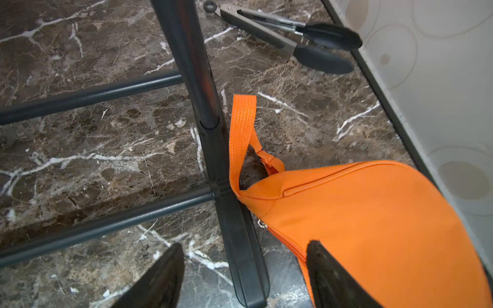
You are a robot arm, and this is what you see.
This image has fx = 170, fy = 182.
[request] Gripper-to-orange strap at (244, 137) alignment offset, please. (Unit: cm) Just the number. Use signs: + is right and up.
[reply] (-0.3, 2.0)
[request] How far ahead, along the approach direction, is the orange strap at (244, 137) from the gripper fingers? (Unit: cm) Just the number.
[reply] 10.7
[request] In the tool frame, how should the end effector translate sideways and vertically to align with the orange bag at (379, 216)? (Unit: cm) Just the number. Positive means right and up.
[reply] (14.2, -5.1)
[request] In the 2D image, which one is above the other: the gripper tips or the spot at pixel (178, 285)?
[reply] the gripper tips
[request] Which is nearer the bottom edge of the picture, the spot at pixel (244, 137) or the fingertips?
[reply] the fingertips
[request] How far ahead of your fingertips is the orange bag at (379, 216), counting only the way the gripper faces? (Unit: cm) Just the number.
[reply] 7.5
